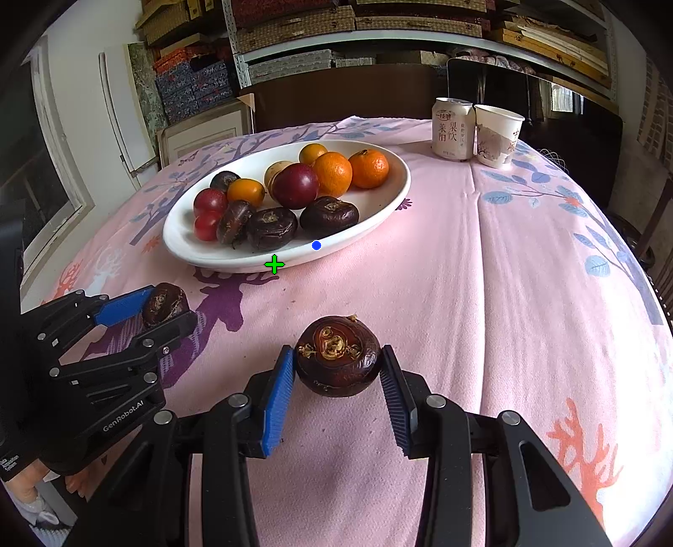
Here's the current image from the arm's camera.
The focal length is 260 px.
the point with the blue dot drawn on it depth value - 0.16 m
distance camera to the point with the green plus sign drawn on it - 0.16 m
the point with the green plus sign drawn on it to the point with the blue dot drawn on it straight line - 0.03 m
